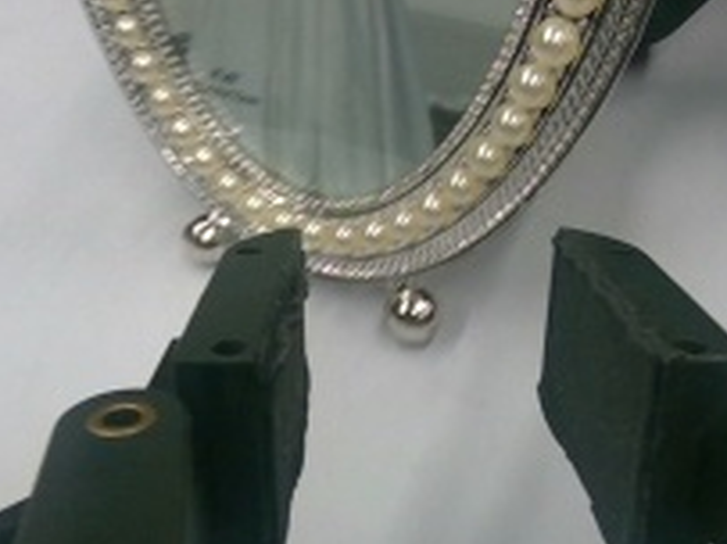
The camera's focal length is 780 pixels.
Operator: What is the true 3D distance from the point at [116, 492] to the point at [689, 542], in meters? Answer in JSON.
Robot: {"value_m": 0.061}
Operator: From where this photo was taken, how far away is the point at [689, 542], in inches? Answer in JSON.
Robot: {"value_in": 3.3}
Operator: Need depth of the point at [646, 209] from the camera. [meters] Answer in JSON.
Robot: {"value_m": 0.183}
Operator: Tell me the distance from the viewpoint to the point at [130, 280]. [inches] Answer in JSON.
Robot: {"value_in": 7.7}
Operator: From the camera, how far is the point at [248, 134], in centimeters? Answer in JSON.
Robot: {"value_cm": 17.8}
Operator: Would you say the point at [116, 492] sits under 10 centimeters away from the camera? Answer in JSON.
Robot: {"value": true}
